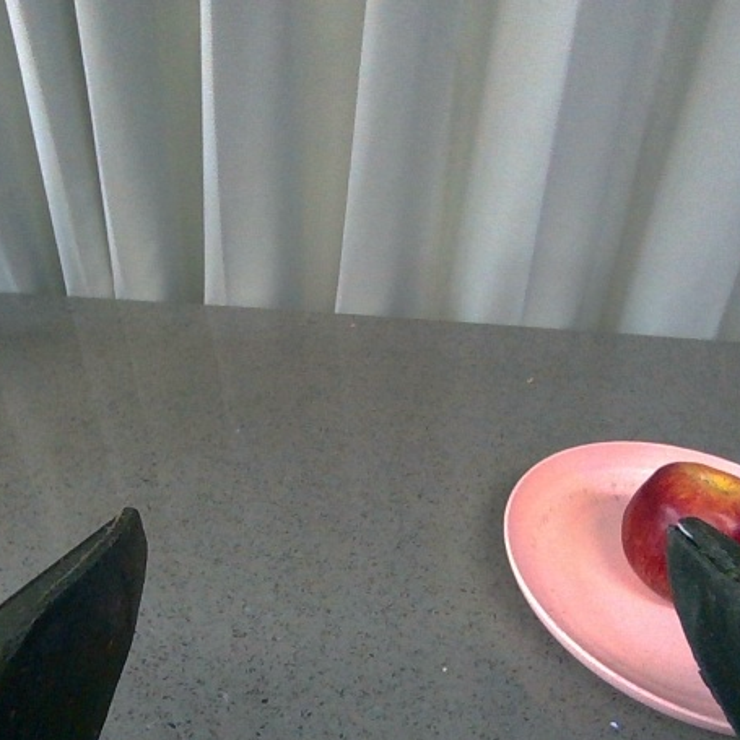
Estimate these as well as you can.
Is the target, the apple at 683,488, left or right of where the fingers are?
right
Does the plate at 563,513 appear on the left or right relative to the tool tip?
right
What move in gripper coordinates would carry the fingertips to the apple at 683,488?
right: 0.190 m; down: 0.161 m; forward: 0.219 m
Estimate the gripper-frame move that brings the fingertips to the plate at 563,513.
right: 0.146 m; down: 0.224 m; forward: 0.273 m
